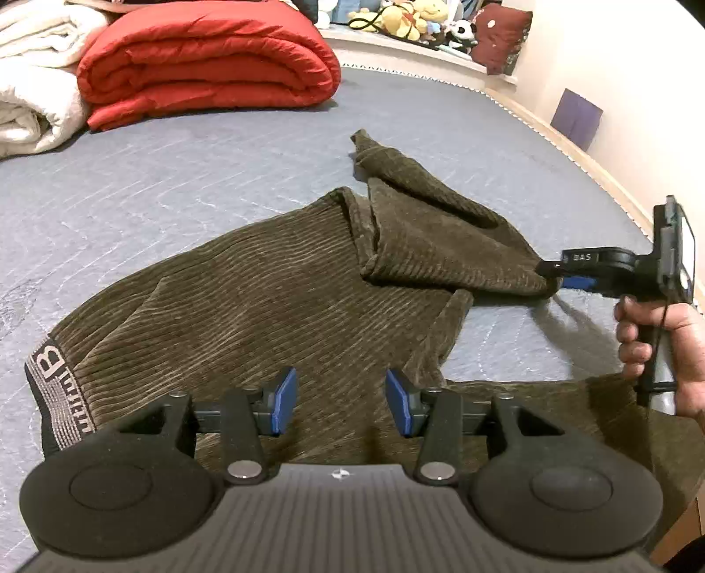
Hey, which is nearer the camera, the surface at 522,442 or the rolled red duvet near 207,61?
The surface at 522,442.

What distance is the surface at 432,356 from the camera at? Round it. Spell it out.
Twenty-eight centimetres.

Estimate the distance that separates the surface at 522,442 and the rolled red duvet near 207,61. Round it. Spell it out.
Seventy-seven centimetres.

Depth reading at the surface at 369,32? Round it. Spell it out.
One hundred fourteen centimetres.

